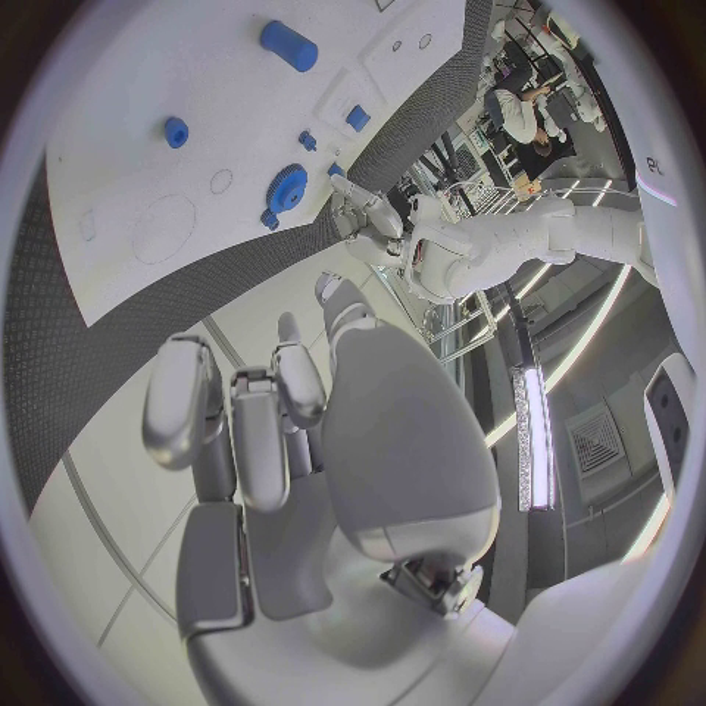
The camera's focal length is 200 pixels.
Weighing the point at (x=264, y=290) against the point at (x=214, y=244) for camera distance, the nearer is the point at (x=214, y=244).
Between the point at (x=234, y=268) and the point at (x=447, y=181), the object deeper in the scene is the point at (x=447, y=181).
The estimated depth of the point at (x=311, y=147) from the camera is 17.5 centimetres.
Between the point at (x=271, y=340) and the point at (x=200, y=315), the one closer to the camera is the point at (x=200, y=315).
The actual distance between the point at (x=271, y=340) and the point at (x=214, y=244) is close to 86.8 centimetres.
